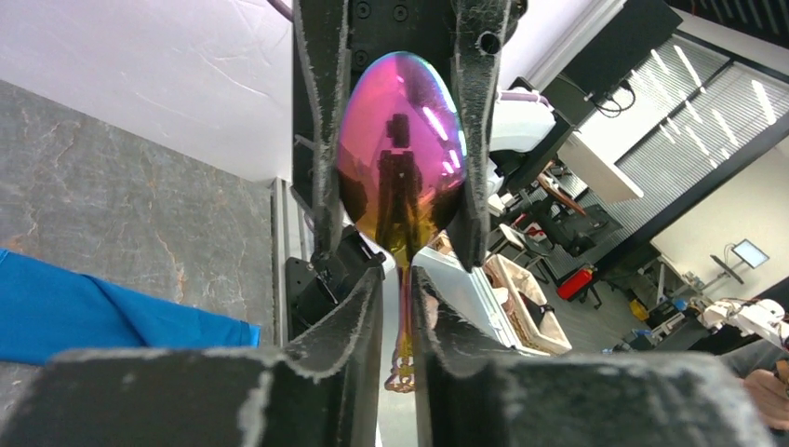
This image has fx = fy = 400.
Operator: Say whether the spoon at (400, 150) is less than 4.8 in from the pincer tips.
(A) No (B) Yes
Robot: (B)
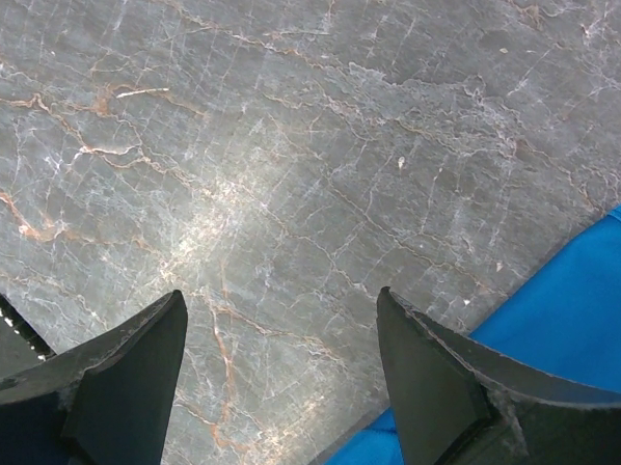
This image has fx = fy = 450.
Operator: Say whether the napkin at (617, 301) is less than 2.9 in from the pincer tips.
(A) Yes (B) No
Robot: (B)
